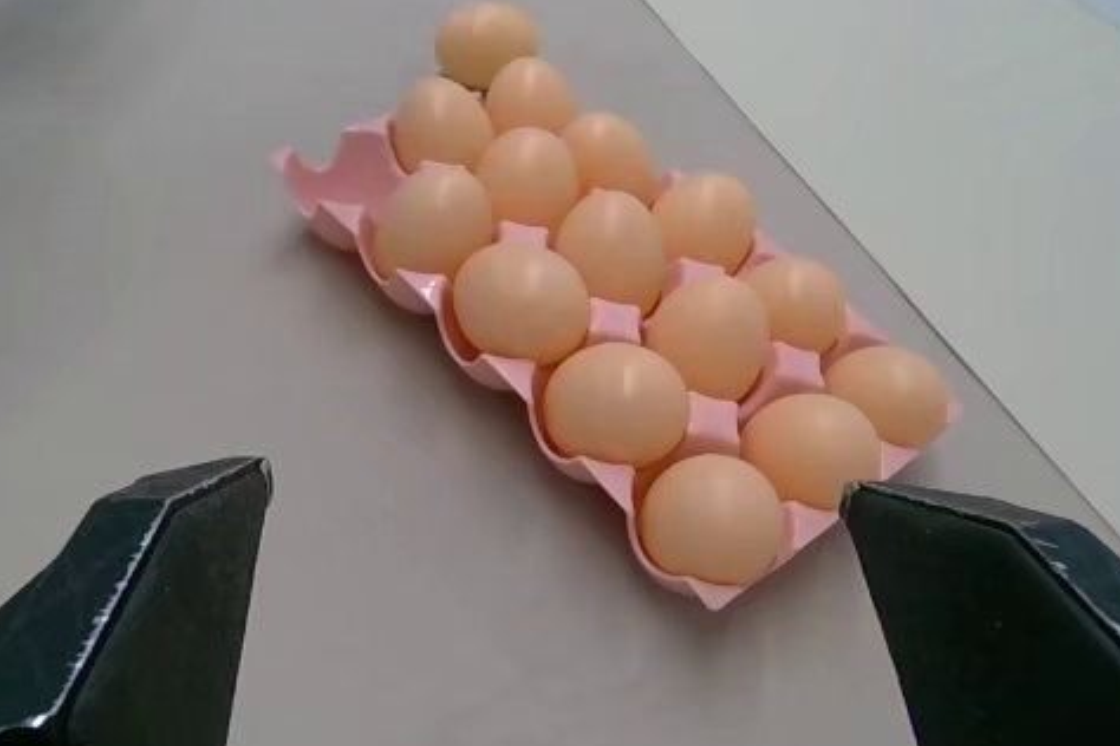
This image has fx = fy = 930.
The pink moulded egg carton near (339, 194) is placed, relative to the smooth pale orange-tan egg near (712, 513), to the left in this shot.
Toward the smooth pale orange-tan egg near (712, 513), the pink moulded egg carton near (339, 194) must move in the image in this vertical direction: down.
